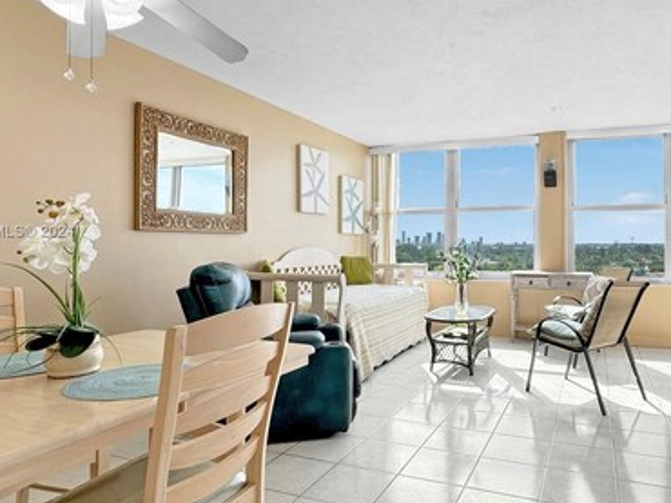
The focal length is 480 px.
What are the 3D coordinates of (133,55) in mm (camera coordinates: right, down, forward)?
(-1286, -1304, 3416)

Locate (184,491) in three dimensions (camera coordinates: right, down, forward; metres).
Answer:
(-0.33, 0.55, 1.22)

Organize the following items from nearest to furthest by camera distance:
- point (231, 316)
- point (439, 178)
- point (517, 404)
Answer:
point (231, 316) < point (517, 404) < point (439, 178)

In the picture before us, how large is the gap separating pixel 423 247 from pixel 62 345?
16.9ft

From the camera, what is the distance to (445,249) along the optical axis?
6.06 metres

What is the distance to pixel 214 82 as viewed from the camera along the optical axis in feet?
13.2

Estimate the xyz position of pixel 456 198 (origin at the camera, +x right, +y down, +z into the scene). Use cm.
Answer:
(160, -69, 603)

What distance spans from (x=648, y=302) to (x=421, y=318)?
2476 mm

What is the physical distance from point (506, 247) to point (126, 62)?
14.4 feet

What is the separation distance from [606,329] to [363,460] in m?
1.83

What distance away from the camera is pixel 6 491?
1196 mm

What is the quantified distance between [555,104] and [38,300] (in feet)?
13.6

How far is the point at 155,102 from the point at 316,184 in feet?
6.64

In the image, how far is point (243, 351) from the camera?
1256 mm

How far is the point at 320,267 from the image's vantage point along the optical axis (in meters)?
5.21

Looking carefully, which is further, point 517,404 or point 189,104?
point 189,104

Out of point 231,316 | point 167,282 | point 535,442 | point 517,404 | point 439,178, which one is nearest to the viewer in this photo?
point 231,316

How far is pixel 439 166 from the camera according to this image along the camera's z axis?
6.16 metres

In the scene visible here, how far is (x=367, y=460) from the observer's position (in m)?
2.51

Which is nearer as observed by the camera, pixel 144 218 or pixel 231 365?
pixel 231 365

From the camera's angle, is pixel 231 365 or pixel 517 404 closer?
pixel 231 365

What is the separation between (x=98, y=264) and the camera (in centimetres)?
325

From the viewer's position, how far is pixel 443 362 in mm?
4329
